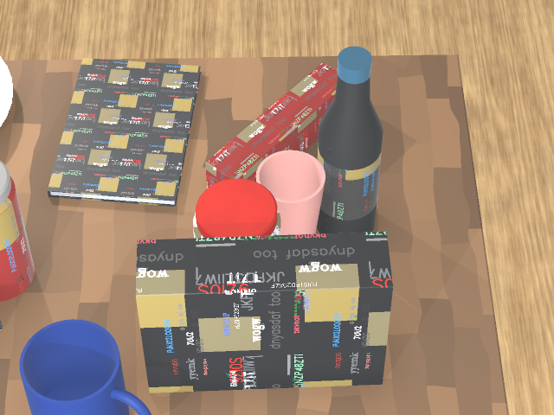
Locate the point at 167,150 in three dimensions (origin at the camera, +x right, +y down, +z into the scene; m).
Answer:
(-0.114, -0.060, 1.426)

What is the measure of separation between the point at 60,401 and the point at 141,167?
0.343 meters

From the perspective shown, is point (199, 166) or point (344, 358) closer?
point (344, 358)

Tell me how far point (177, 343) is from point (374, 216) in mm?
269

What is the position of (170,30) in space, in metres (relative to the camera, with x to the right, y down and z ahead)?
(-0.222, -0.368, 2.848)

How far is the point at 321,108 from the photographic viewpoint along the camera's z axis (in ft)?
4.645

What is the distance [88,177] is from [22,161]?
0.261 ft

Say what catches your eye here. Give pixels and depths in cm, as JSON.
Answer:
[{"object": "bottle", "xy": [350, 149], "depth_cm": 125.0}, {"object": "box", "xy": [277, 128], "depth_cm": 139.1}]

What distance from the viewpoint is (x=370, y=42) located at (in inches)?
111.18

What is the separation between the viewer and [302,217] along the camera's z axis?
128.1 cm

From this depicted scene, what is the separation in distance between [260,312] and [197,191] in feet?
0.903

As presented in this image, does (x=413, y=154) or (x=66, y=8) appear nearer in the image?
(x=413, y=154)

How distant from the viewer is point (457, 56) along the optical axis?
1526mm

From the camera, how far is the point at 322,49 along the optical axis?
9.224 feet

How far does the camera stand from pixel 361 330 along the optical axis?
1.187 meters

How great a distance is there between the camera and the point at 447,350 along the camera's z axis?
128.2cm

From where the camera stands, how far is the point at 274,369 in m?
1.230

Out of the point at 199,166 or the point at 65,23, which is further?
the point at 65,23
